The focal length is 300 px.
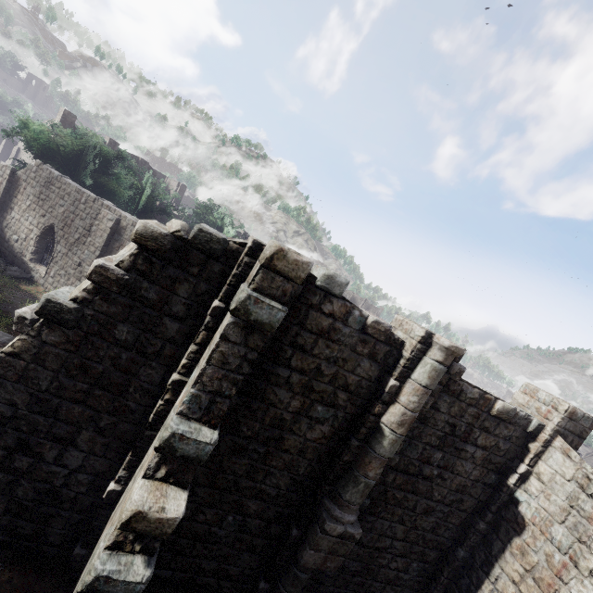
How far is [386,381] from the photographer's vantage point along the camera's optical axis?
686cm

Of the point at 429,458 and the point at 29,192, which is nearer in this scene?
the point at 429,458

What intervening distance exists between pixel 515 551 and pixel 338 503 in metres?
4.97

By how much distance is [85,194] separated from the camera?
58.5ft

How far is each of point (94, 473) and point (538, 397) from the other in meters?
11.5

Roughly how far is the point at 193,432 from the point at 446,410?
6.18 m

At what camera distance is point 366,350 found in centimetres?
679

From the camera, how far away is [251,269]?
5.62 metres

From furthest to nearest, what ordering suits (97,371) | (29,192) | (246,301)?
(29,192), (97,371), (246,301)

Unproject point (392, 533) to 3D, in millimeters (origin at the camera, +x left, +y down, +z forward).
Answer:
(-2615, 6456, 8086)

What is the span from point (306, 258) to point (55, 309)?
4.56 meters

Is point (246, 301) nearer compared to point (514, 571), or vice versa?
point (246, 301)

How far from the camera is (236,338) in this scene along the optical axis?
5.00 m

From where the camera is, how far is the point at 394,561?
8.32 m

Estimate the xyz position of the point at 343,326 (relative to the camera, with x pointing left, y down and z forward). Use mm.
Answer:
(-1034, 665, 6551)

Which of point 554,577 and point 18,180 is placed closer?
point 554,577

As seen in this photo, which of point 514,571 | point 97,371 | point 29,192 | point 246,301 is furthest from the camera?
point 29,192

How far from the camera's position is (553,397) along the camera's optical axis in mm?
8227

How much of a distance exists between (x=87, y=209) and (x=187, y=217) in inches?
977

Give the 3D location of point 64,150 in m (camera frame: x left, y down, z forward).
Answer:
(20.15, -12.67, 25.73)

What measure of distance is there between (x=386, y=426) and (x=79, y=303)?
6.80 m

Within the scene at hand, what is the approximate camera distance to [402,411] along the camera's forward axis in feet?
21.8

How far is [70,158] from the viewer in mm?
26281
